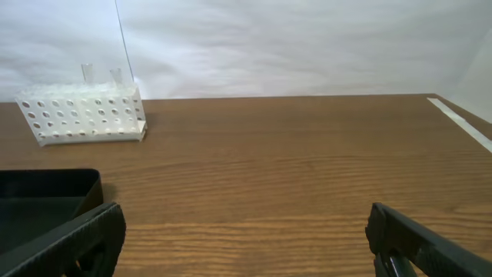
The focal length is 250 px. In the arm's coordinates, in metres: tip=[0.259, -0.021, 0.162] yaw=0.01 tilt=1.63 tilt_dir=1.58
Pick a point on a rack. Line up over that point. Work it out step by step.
Rack: pixel (81, 113)
Going straight down, the gripper lands: below the image
Offset right in the image: about -0.298 m
Offset up in the image: about 0.299 m
Image right, in the arm's axes = (cos(yaw), sin(yaw)) = (cos(0.01), sin(0.01)) = (1.000, 0.010)
Image up, in the arm's axes = (-sin(yaw), cos(yaw)) = (-0.010, 1.000)
Move = offset right * image right + offset up * image up = -0.298 * (1.000, 0.010) + 0.299 * (-0.010, 1.000) = (-0.301, 0.296) m
New position = tip + move = (0.259, -0.021) + (-0.301, 0.296) = (-0.042, 0.275) m
Length of the move = sqrt((-0.301)^2 + 0.296^2) = 0.422 m
Already lined up (within 0.02 m)? 0.422 >= 0.02, so no
